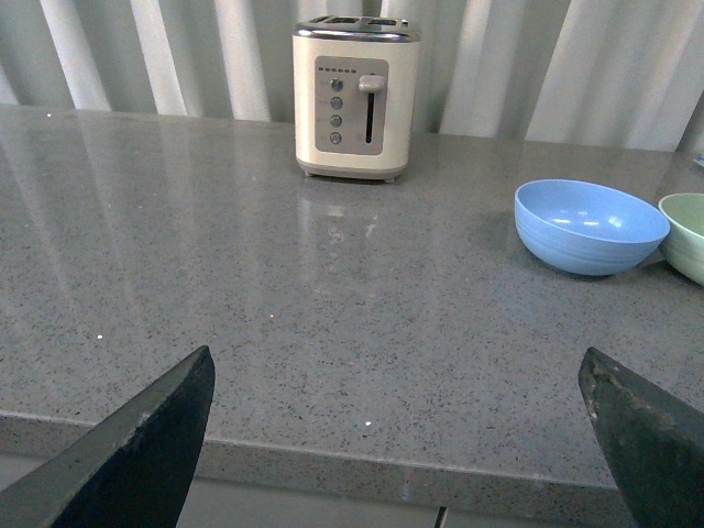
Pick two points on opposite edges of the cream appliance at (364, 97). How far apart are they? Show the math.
Actual size ≈ 14.0 cm
Endpoints: (295, 93), (413, 101)
Size in pixels = √((413 - 295)² + (101 - 93)²) = 118 px
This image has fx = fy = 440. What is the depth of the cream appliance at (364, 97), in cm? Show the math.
Distance = focal length × actual size / size in pixels = 440 × 14.0 / 118 = 52.2 cm
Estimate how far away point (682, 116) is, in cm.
73.2
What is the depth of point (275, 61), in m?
0.776
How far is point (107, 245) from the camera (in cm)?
42.4
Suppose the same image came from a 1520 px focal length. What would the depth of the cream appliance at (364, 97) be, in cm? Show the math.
Distance = focal length × actual size / size in pixels = 1520 × 14.0 / 118 = 180.3 cm
